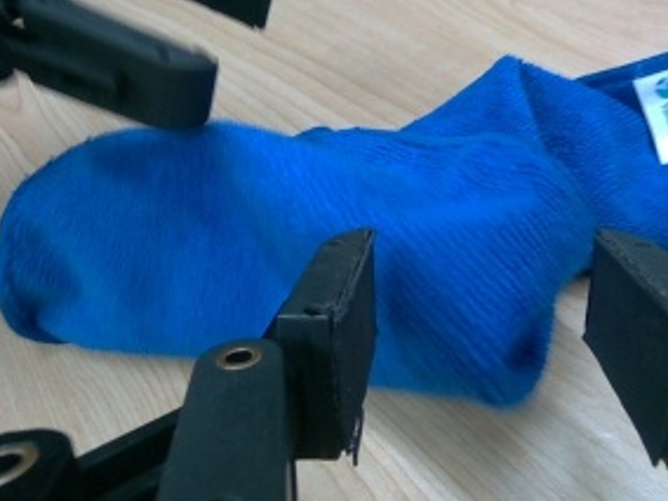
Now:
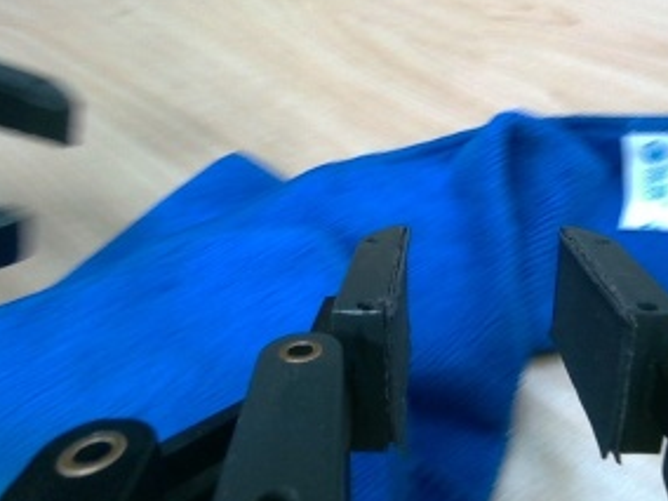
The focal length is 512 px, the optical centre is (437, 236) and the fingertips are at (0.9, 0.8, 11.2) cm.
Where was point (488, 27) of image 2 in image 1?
[643, 9]
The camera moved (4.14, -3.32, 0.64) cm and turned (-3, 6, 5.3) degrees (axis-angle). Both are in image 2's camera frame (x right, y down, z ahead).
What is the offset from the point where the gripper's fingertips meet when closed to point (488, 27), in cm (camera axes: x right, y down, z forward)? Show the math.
Match in image 1: (643, 9)
Lens distortion: small
Corrected for the turn = (643, 9) rotated by (3, -6, -5.3) degrees = (565, -31)
Shift in x = 565 - 488 = 77 px
Pixels from centre = 565 - 437 = 128 px
Depth = (focal length × move right - pixels from centre × move ahead) / shift = (512 × 4.14 - 128 × 0.64) / 77 = (2119.68 - 81.92) / 77 = 2037.76 / 77 = 26.5 cm
Right of the camera = (x - centre x) × depth / focal length = (488 - 437) × 26.5 / 512 = 2.6 cm
Down from the camera = (y - centre y) × depth / focal length = (27 - 236) × 26.5 / 512 = -10.8 cm
Offset = (right, down, depth) - fingertips = (2.6, -10.8, 26.5) - (0.9, 0.8, 11.2) = (1.7, -11.6, 15.3) cm
Would the fingertips close on that exact spot? no
